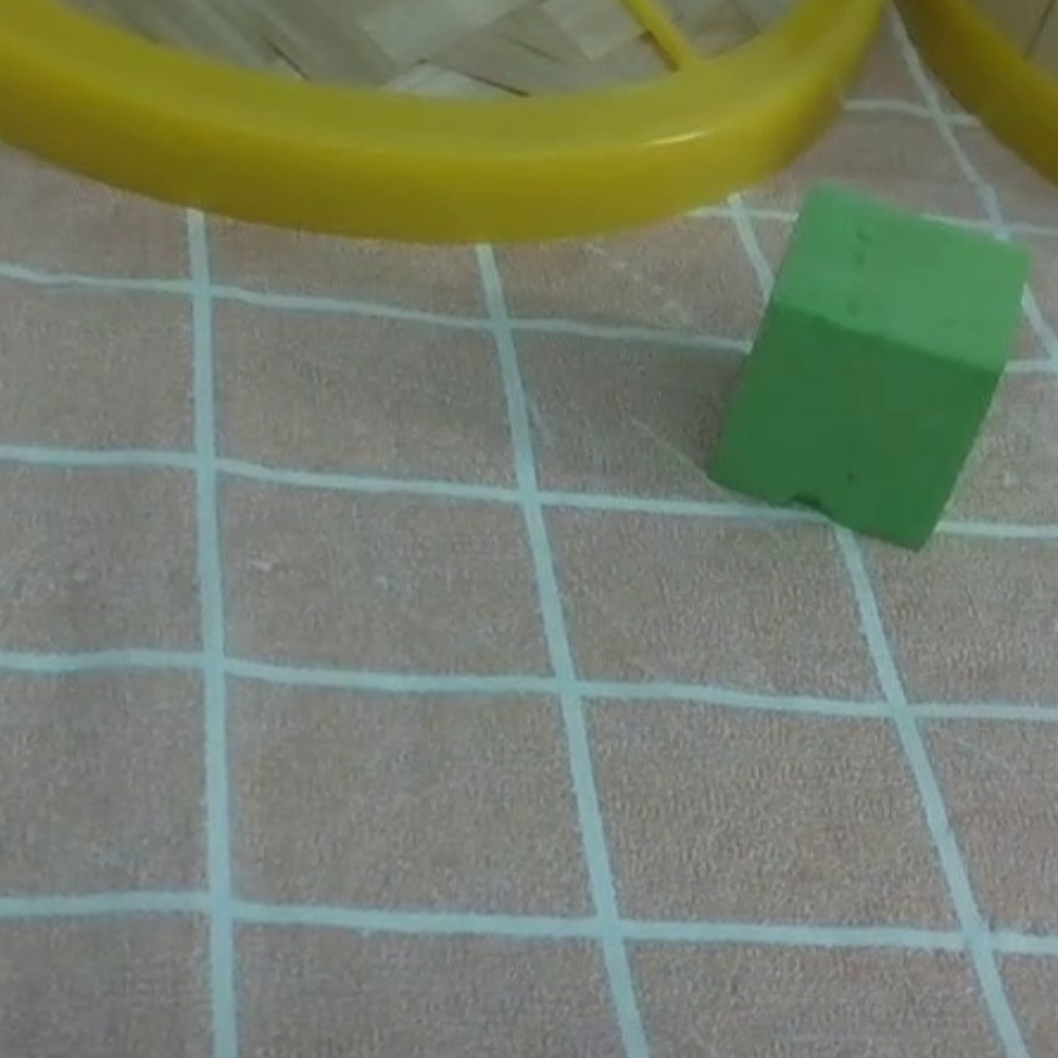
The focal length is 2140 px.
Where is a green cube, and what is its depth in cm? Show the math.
Pixel: (888, 341)
Edges: (822, 513), (926, 222)
Size in pixels = √((926 - 822)² + (513 - 222)²) = 309 px
Real size ≈ 4.5 cm
Depth = focal length × real size / size in pixels = 2140 × 4.5 / 309 = 31.2 cm
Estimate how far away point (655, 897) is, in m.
0.264
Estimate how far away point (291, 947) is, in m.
0.247
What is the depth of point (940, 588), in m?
0.316
